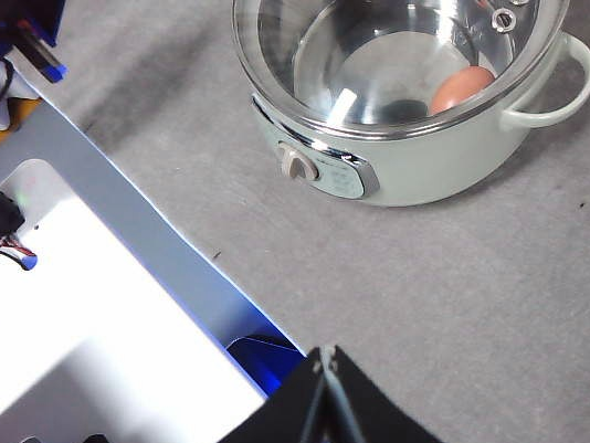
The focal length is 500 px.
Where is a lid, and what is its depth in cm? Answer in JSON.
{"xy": [400, 44], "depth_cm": 46.1}
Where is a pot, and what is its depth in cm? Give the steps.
Pixel: (407, 156)
Edges: (252, 103), (583, 103)
Size in the image = 583 - 252 = 331 px
True size ≈ 22.2 cm
Distance = focal length · true size / size in the image = 500 · 22.2 / 331 = 33.5 cm
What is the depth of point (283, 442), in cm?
8.2
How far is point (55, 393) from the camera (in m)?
0.452
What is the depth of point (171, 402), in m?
0.431
